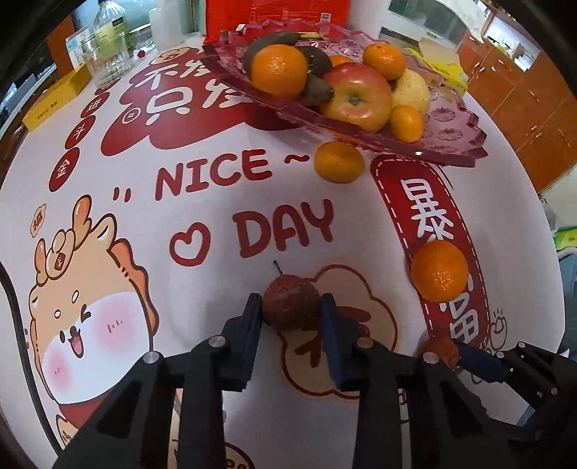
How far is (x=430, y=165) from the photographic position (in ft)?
0.619

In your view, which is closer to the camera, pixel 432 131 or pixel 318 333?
pixel 318 333

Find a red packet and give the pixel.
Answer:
(277,14)

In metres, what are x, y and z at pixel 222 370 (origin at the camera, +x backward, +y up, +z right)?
(-0.069, -0.045, -0.023)

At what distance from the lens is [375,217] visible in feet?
0.512

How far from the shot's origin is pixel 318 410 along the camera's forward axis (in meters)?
0.108

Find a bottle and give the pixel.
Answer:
(111, 25)

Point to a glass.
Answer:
[105,61]

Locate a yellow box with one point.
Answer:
(54, 99)

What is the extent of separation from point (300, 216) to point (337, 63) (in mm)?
187

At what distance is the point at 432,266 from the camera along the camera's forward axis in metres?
0.115

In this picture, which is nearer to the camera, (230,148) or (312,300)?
(312,300)

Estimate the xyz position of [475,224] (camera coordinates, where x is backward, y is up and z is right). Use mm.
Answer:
(-171, 21, 199)

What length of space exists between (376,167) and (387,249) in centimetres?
7.5

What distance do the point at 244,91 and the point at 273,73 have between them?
0.062ft

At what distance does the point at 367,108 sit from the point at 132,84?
1.055 feet

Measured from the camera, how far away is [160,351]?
109 mm

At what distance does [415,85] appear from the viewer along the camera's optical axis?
139mm

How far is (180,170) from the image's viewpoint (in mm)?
153

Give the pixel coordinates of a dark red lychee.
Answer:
(290,306)

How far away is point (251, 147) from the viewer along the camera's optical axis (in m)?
0.166

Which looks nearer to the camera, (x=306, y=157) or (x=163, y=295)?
(x=163, y=295)
